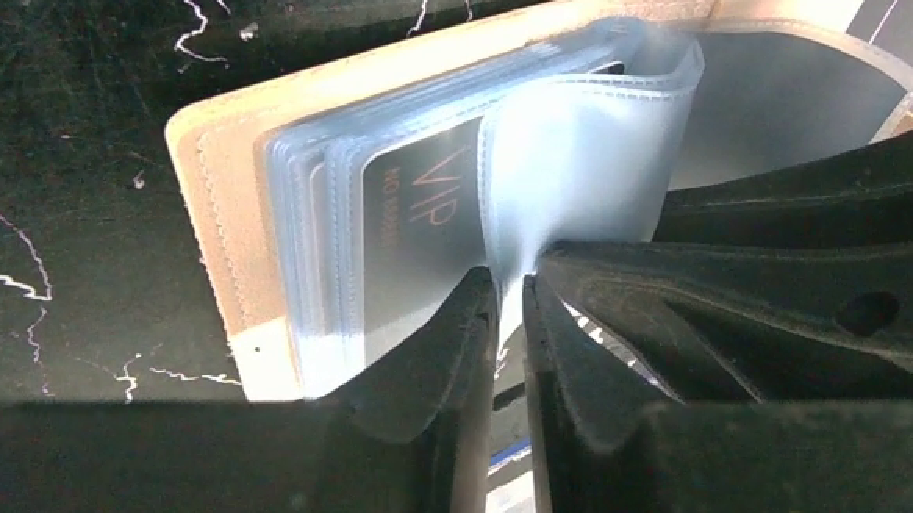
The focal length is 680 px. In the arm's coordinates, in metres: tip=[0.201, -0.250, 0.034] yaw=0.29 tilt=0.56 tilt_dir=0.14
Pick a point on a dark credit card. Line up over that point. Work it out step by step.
Dark credit card: pixel (419, 180)
Going straight down, the gripper lands at: (465, 226)
Offset right in the picture ≈ -0.013 m
Offset up in the picture ≈ 0.043 m
Picture right, in the arm's axes = (cos(yaw), sin(yaw)) = (cos(0.29), sin(0.29)) = (0.958, 0.286)
Picture up, in the arm's axes = (-sin(yaw), cos(yaw)) = (-0.286, 0.958)
Move = offset right · picture right + offset up · picture up = -0.013 · (0.958, 0.286) + 0.043 · (-0.286, 0.958) = (-0.025, 0.037) m
Target = tip + move = (0.201, -0.250) + (-0.025, 0.037) = (0.176, -0.213) m
Distance to move = √((-0.025)² + 0.037²) = 0.045 m
Lined up before moving (within 0.02 m)? 0.045 ≥ 0.02, so no
